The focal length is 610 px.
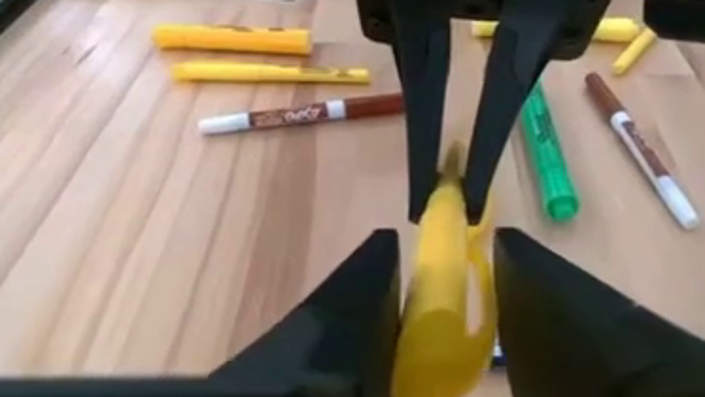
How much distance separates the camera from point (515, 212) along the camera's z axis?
1.044 ft

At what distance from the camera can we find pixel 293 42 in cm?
43.9

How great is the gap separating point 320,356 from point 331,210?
0.865 ft

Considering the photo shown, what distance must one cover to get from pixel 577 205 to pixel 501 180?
47 mm

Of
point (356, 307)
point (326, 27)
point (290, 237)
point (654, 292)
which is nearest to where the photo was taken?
point (356, 307)

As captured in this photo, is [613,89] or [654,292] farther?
[613,89]

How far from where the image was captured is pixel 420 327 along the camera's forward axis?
0.305 feet

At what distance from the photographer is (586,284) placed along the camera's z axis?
81mm

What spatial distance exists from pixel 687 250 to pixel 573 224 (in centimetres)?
5.5

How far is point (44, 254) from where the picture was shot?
1.043 ft

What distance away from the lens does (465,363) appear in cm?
9.3

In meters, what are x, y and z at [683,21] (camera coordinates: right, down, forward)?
(0.112, -0.059, 0.195)

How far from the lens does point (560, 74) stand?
1.345 feet

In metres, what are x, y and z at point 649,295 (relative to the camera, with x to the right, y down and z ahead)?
(0.136, 0.045, 0.275)

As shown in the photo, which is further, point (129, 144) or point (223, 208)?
point (129, 144)

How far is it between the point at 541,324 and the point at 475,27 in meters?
0.407

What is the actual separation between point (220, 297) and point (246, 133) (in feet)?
0.410

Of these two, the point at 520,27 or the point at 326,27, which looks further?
the point at 326,27

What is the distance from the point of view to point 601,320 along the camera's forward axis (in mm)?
70

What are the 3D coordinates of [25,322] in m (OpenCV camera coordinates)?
(-0.146, 0.055, 0.288)

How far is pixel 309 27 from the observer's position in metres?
0.476

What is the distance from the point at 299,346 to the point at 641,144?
0.325 metres

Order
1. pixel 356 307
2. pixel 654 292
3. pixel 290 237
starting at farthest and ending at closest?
pixel 290 237
pixel 654 292
pixel 356 307
